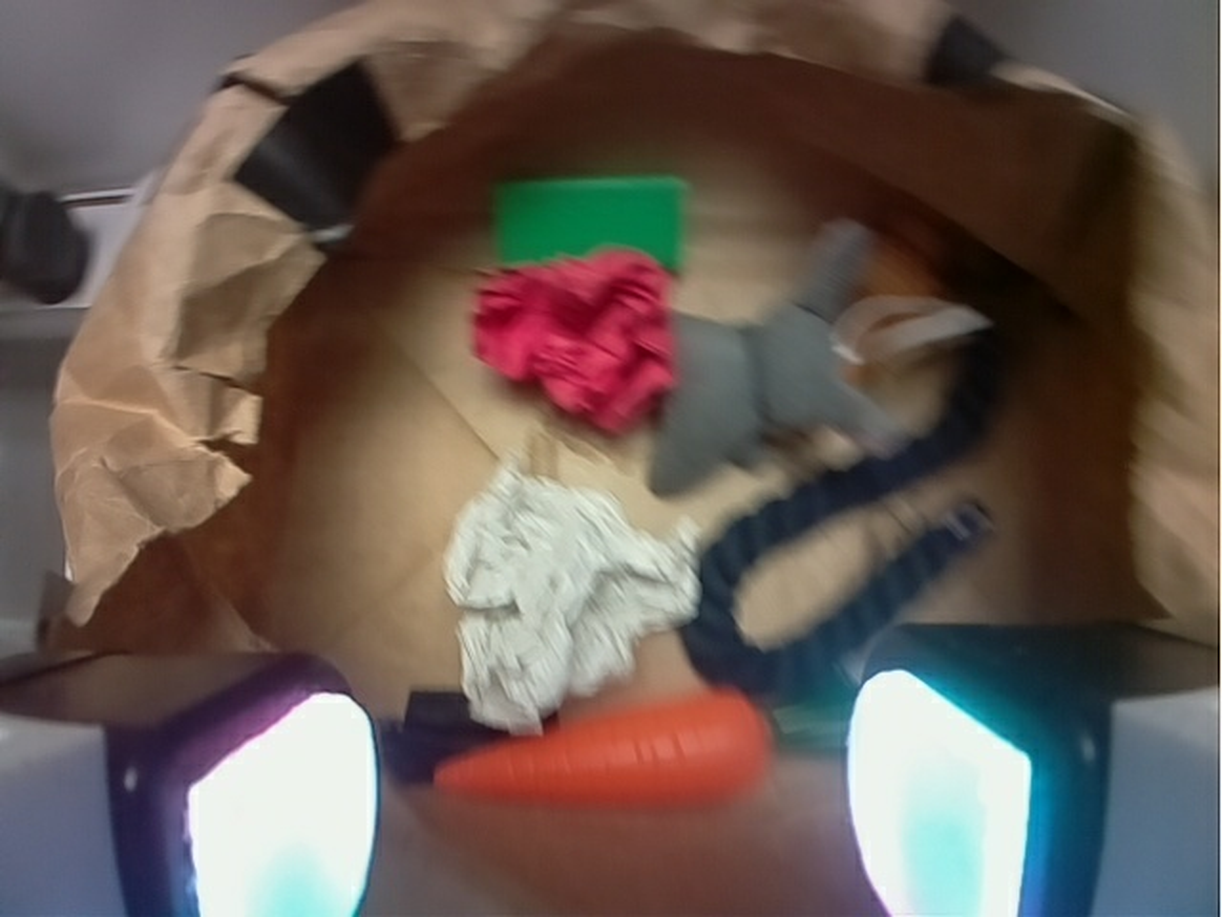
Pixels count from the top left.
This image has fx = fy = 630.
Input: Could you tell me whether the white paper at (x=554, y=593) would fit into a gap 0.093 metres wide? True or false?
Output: True.
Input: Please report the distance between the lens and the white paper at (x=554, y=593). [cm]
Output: Approximately 17.8 centimetres.
